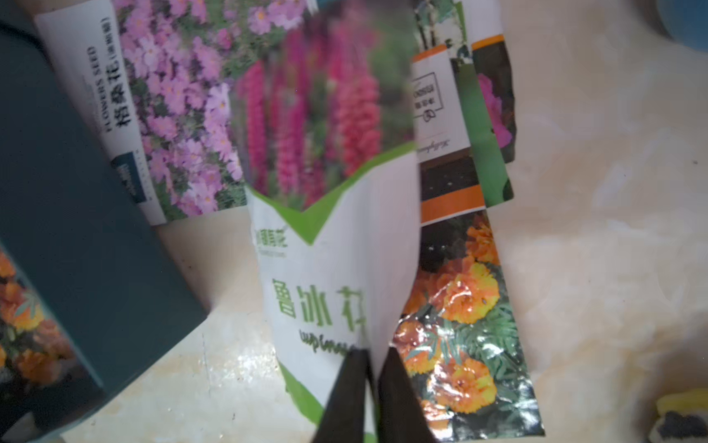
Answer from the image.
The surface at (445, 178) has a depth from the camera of 128 mm.
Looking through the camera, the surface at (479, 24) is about 123 mm away.
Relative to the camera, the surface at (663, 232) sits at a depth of 128 mm.
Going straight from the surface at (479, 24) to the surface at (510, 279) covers 116 mm.
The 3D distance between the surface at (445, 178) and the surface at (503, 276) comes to 52 mm.
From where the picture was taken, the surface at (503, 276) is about 131 mm away.
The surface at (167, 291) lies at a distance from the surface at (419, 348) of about 133 mm.
